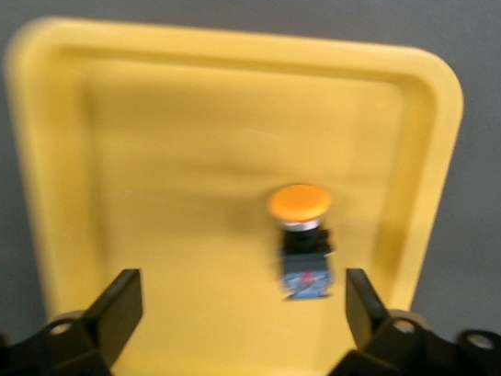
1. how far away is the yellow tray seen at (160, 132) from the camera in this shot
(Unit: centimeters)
25 centimeters
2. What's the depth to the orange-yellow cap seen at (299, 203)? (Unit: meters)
0.24 meters
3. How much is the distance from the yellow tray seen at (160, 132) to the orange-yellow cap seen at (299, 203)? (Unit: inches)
4 inches
